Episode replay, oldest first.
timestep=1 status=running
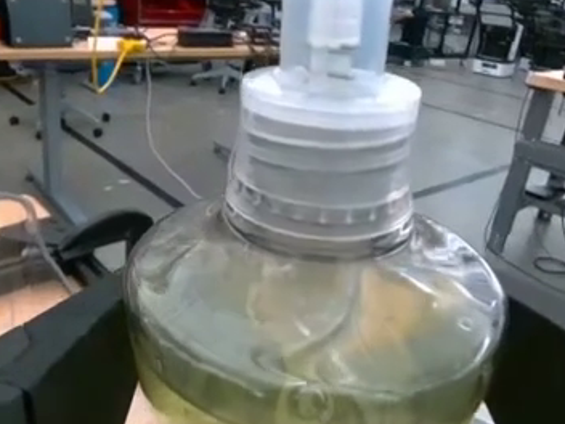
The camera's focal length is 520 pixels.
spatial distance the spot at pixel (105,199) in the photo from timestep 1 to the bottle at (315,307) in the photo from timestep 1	265 centimetres
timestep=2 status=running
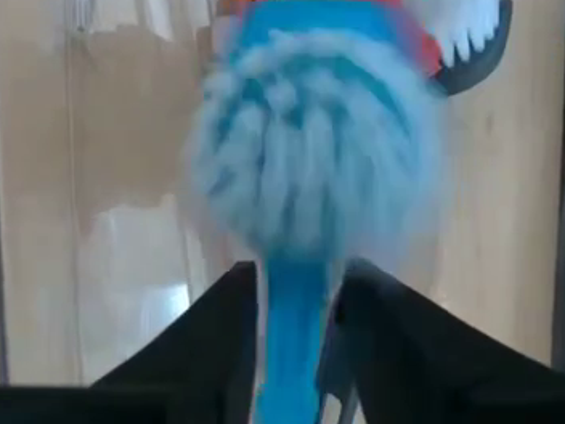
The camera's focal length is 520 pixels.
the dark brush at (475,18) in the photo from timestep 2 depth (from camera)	16 centimetres
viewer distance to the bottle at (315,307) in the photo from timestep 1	8 centimetres
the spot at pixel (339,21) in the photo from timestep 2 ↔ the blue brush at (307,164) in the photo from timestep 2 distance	3 centimetres
